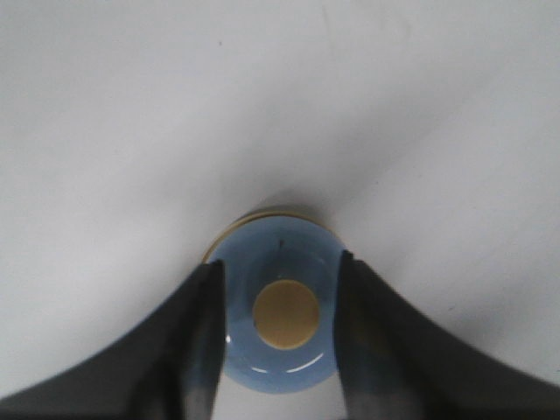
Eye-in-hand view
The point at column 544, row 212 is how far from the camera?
Approximately 7.0 inches.
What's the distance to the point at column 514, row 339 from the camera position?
6.8 inches.
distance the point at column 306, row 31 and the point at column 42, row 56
Roughly 4.1 inches.
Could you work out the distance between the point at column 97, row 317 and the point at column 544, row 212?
My estimate is 7.2 inches.
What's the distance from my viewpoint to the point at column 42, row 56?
I'd say 6.5 inches.
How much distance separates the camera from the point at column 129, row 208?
It's roughly 6.5 inches from the lens.
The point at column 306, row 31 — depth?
It's about 6.9 inches away.
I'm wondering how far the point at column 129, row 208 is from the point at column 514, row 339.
Around 6.3 inches.
